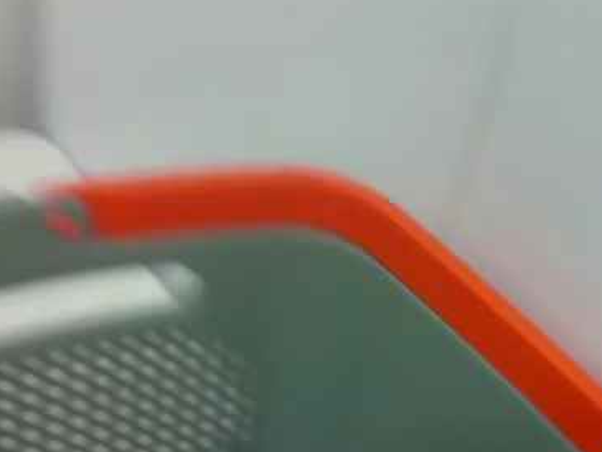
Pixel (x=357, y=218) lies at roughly 42.4 cm from the camera.
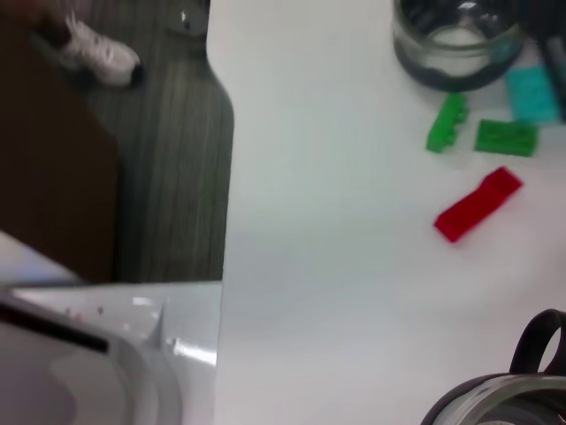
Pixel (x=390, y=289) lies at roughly 28.7 cm from the camera.
